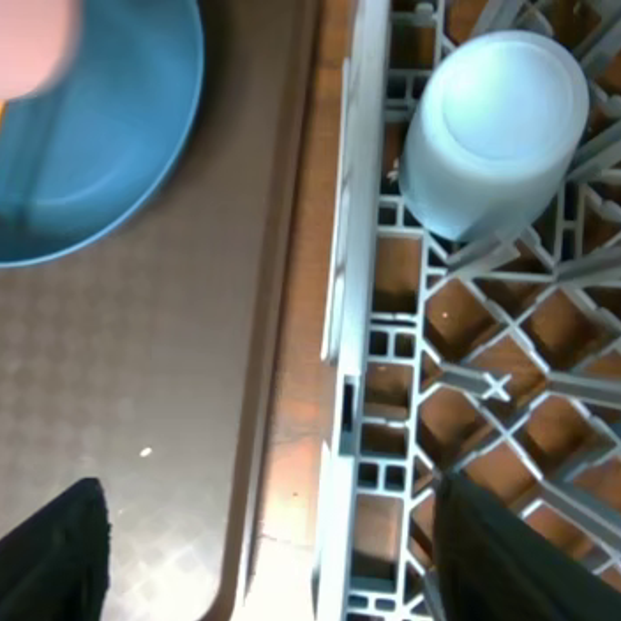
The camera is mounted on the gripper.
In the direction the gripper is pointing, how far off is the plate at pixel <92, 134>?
~26.5 centimeters
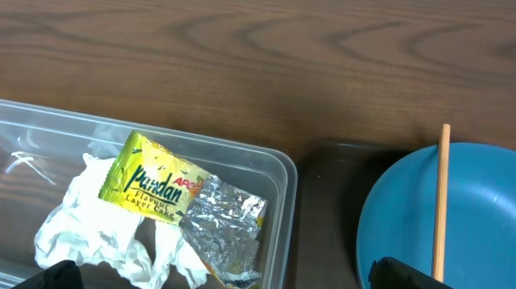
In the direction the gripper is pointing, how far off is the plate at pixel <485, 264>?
~13.4 centimeters
